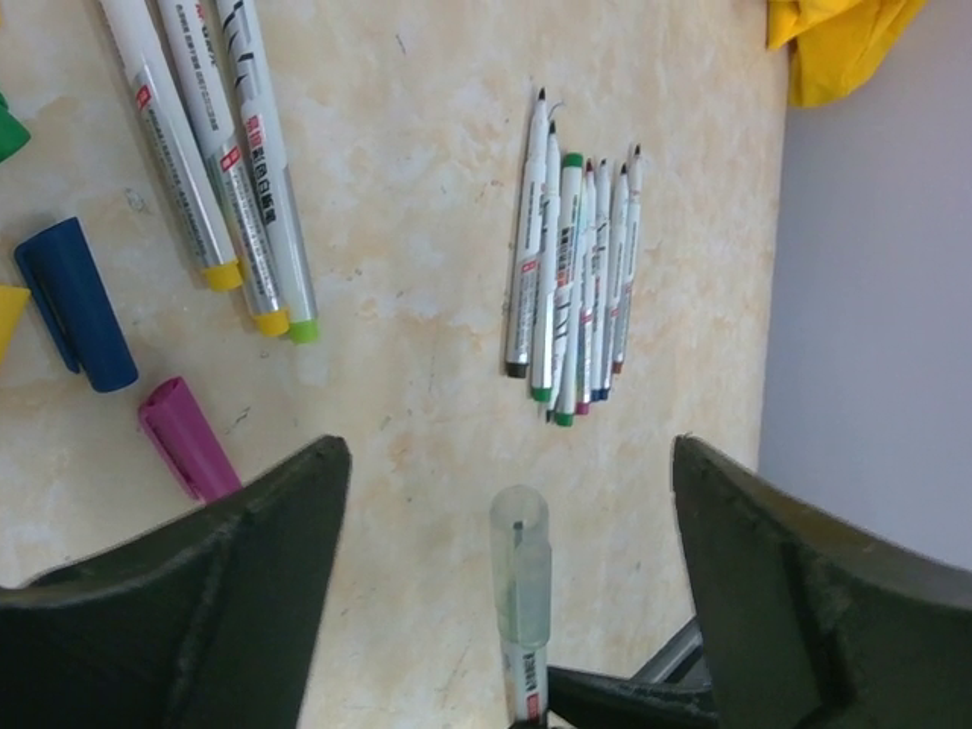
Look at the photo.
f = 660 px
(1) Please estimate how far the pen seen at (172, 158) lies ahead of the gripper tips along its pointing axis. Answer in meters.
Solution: 0.068m.
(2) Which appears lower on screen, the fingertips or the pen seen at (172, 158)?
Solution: The fingertips.
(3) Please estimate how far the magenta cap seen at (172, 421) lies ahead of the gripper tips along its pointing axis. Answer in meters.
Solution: 0.020m.
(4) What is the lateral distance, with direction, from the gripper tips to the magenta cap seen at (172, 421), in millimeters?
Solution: Left by 90mm.
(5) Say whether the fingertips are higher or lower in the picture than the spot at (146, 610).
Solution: Higher.
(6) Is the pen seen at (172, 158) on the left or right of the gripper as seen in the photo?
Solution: Left.
